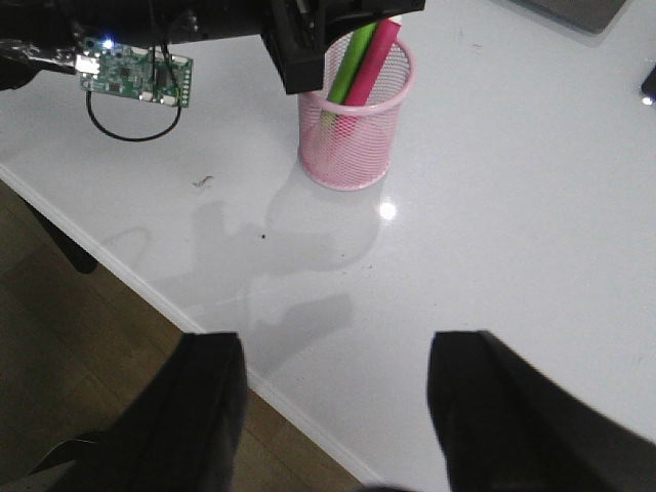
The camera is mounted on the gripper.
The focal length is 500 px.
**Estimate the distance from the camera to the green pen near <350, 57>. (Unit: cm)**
37.6

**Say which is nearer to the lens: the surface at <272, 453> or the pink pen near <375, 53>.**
pink pen near <375, 53>

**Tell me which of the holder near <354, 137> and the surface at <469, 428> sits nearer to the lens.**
surface at <469, 428>

